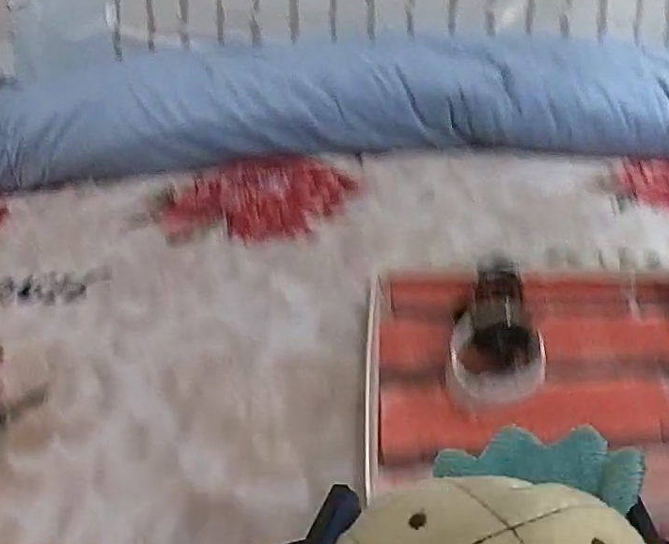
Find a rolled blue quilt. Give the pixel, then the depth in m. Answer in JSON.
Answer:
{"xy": [459, 103], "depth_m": 0.776}

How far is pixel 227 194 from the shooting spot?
2.342ft

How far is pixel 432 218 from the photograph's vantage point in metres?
0.602

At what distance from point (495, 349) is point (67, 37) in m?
1.244

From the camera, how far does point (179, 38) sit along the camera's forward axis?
118.0cm

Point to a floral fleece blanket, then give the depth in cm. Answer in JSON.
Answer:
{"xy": [101, 413], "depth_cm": 36.8}

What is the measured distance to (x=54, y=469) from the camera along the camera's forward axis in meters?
0.324

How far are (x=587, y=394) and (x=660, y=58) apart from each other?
762 mm

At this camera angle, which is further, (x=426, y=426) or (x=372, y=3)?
(x=372, y=3)

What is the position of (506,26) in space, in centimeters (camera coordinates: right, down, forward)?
(32.9, -52.4, 110.7)

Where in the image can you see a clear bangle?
(498, 365)

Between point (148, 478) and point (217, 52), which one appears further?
point (217, 52)

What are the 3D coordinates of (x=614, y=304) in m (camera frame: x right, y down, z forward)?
(0.222, 0.023, 0.427)

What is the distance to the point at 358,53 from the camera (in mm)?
855

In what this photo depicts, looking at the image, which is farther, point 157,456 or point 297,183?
point 297,183

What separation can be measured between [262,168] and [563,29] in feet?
2.423

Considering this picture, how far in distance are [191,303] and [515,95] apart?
0.542 meters

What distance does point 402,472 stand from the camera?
0.296m

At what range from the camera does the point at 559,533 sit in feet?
0.242

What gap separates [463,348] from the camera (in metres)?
0.357
